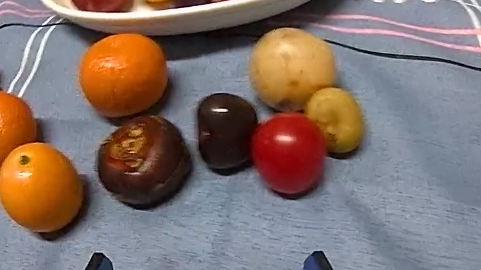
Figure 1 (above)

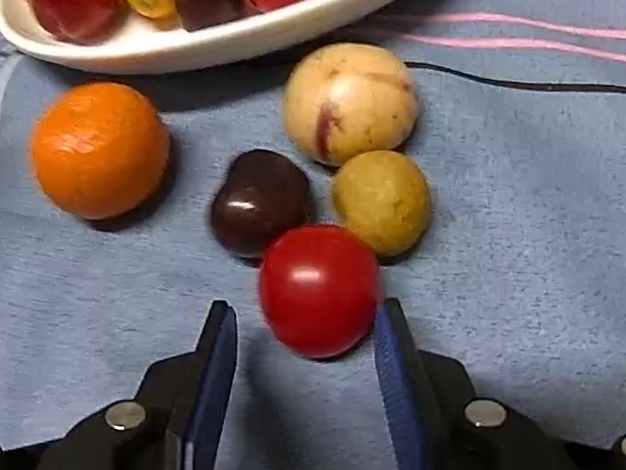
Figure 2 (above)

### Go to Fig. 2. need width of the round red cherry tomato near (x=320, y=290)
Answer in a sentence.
The real-world width of the round red cherry tomato near (x=320, y=290) is close to 1.1 inches.

